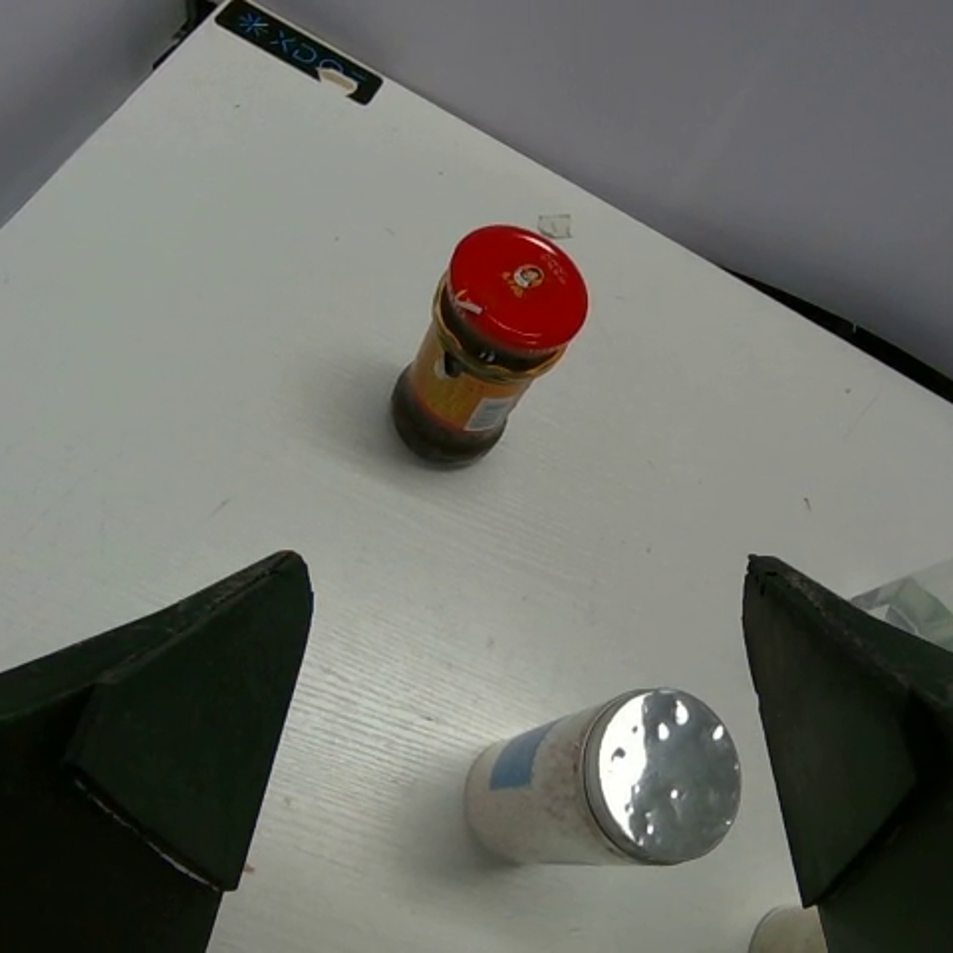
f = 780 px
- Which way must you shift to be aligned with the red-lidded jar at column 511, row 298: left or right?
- Going by the photo, left.
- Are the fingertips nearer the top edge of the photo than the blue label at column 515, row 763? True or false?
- True.
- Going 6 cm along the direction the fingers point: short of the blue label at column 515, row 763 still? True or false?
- false
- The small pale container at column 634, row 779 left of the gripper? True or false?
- false
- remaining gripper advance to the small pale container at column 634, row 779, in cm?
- Approx. 0.6 cm.
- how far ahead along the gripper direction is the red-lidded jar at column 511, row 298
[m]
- The red-lidded jar at column 511, row 298: 0.197 m.
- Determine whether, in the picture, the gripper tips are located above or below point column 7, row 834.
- The gripper tips appear above point column 7, row 834 in the picture.
